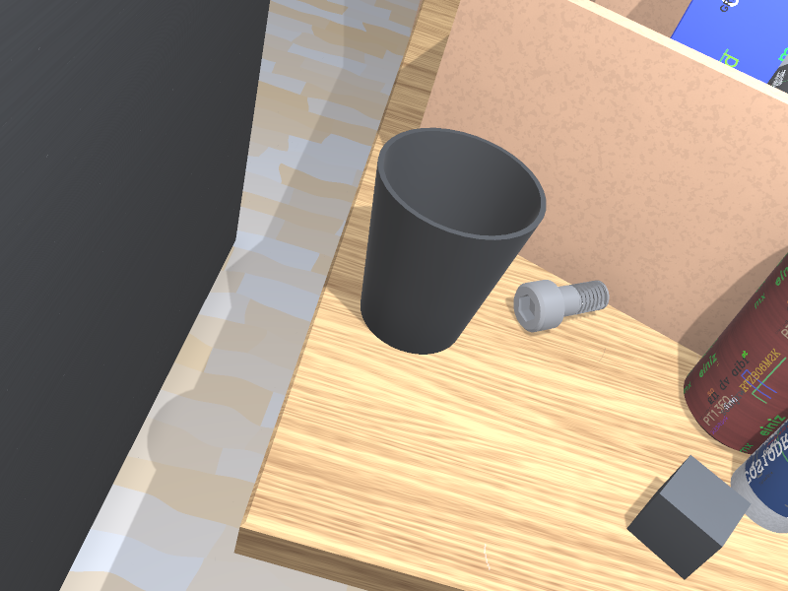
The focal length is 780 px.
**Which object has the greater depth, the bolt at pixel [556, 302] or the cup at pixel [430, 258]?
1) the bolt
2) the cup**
1

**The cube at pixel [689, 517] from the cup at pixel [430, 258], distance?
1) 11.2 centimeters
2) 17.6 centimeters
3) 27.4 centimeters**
2

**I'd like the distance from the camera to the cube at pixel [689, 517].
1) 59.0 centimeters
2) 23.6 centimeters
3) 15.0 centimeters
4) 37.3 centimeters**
4

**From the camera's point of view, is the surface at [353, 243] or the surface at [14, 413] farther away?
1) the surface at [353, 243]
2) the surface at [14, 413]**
2

